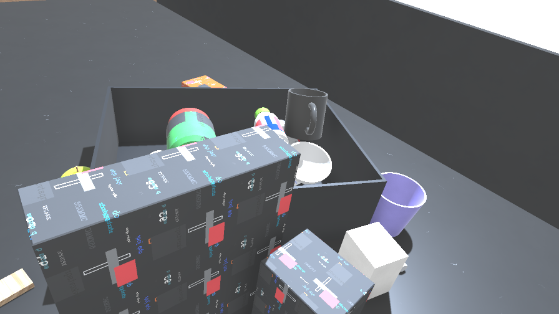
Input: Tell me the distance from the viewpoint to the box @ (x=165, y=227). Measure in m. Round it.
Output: approximately 0.27 m
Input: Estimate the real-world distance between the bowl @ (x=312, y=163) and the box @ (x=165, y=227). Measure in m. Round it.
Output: approximately 0.38 m
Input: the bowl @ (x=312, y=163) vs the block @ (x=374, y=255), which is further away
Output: the bowl
